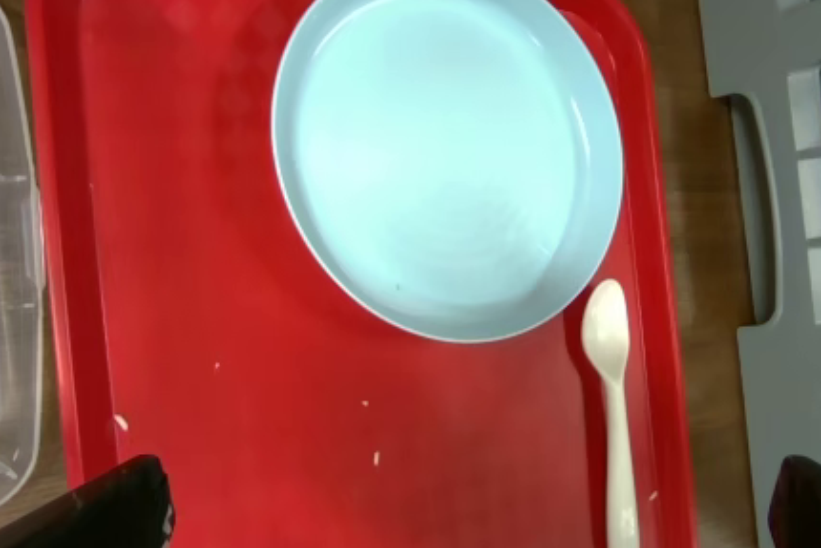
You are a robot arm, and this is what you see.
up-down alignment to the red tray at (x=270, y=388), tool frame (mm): 90 down
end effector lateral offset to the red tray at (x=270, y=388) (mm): 87 left
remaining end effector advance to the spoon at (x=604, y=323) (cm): 22.1
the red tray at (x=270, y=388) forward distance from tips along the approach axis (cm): 14.4
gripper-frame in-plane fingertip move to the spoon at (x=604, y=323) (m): 0.070 right and 0.104 down
